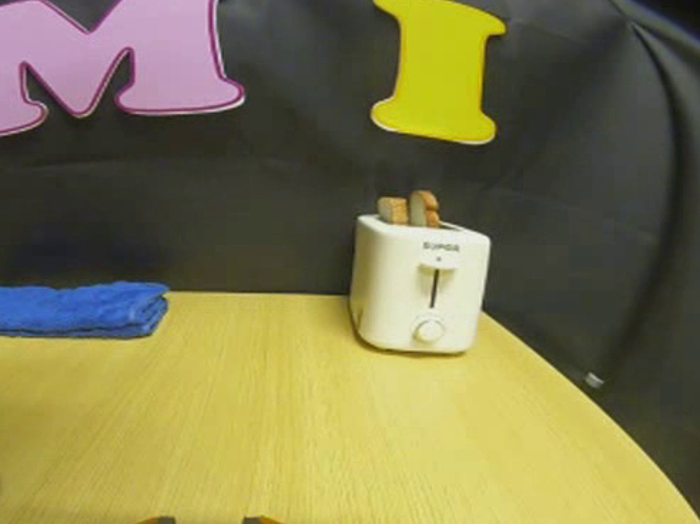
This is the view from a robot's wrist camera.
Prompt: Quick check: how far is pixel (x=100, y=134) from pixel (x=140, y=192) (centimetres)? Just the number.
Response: 11.1

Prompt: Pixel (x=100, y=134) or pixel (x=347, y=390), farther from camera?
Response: pixel (x=100, y=134)

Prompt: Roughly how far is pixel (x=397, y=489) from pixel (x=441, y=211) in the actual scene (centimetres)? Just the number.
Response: 49.5

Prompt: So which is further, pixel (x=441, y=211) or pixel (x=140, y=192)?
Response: pixel (x=441, y=211)

